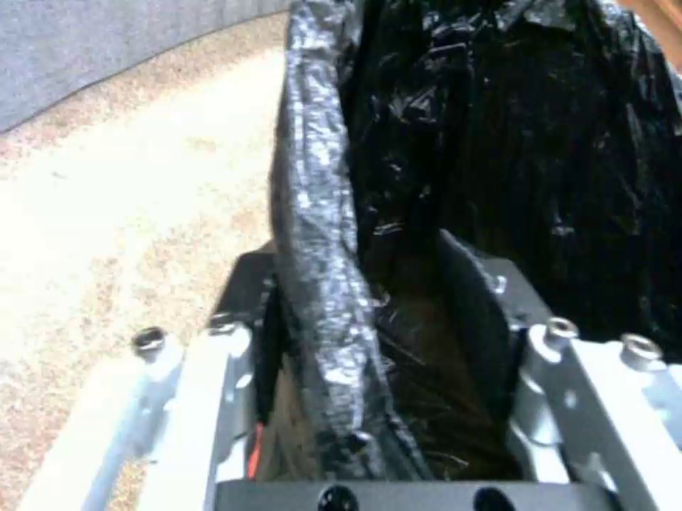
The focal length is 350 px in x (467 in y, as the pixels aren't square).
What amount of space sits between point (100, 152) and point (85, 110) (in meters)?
0.055

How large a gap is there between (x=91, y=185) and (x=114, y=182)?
22 millimetres

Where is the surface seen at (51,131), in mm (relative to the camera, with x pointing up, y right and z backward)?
(104, -330, -391)

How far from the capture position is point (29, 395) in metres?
0.289

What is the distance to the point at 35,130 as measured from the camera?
1.263 feet

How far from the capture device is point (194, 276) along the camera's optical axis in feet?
1.228

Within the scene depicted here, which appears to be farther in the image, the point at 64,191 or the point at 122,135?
the point at 122,135

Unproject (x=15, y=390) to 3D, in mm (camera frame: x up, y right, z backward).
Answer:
(-87, -273, -288)

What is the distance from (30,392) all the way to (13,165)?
0.622 ft

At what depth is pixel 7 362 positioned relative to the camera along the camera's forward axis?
293 millimetres

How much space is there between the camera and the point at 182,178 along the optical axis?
1.393 feet

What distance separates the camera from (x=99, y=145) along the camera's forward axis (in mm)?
404

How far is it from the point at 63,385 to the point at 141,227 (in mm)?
137

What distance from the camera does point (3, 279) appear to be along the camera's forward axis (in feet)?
1.029

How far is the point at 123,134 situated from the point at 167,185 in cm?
7.8

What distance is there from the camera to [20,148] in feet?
1.215

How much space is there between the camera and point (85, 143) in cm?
39.9

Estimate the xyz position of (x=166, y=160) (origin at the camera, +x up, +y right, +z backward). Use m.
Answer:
(0.086, -0.216, -0.428)

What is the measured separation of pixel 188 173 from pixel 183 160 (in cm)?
1.8
